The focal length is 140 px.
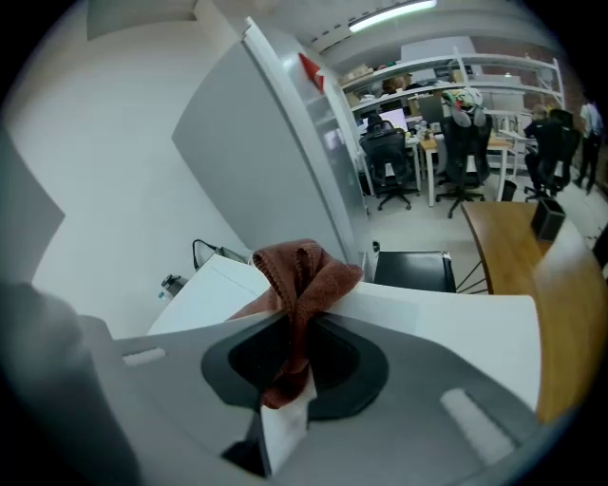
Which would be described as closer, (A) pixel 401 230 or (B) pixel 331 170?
(B) pixel 331 170

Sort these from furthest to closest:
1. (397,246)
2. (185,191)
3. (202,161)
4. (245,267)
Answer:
1. (397,246)
2. (185,191)
3. (202,161)
4. (245,267)

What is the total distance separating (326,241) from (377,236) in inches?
53.40

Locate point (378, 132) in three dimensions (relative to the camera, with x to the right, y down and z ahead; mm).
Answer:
(864, -1232, 1308)

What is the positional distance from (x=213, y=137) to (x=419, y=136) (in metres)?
2.41

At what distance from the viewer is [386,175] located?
1.67m

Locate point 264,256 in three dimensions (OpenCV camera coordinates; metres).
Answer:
(-0.027, 0.012, 0.100)

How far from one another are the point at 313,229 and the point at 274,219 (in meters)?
0.16

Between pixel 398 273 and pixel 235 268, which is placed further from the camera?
pixel 398 273

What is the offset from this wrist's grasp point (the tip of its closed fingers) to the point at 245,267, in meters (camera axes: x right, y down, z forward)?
(-0.106, 0.001, 0.163)

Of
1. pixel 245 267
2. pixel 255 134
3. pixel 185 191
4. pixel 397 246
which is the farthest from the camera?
pixel 397 246

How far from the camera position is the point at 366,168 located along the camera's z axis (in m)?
2.02

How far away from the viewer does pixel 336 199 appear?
15.35 inches

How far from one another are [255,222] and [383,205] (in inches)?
78.67

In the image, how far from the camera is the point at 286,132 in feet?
1.03

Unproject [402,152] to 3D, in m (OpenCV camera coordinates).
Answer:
(1.174, -1.037, 1.346)

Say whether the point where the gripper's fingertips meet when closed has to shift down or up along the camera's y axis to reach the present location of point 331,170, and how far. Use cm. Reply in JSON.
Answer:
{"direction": "up", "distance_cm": 23.0}

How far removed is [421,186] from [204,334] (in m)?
2.77

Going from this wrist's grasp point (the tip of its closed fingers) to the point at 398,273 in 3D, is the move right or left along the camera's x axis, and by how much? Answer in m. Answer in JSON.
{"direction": "right", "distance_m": 0.502}

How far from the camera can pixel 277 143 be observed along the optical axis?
0.34m

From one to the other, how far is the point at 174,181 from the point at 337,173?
75.6 centimetres

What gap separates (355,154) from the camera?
2.11 m

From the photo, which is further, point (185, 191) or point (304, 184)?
point (185, 191)

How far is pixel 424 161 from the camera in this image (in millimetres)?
1694

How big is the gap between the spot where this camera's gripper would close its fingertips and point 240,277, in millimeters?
182

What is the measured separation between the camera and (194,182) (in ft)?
2.03

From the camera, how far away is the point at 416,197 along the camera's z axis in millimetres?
1720
